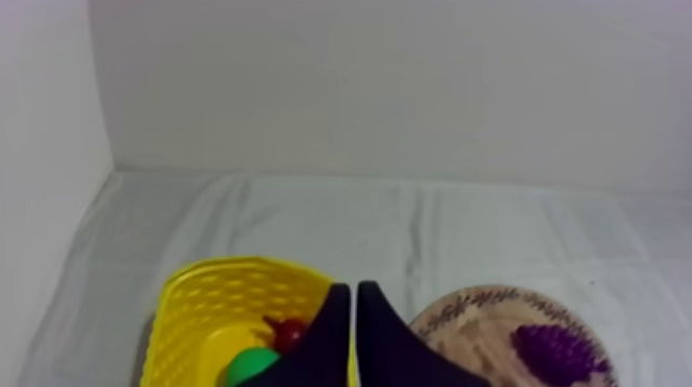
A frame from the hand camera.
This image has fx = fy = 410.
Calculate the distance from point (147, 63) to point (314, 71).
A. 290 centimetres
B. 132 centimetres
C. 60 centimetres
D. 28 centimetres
D
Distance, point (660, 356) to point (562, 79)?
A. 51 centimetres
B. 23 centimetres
A
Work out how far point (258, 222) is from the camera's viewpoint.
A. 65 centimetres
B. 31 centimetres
A
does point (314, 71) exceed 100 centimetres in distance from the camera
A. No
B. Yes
A
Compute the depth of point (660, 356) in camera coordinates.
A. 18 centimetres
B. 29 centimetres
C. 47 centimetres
C
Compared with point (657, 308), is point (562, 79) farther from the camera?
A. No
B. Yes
B
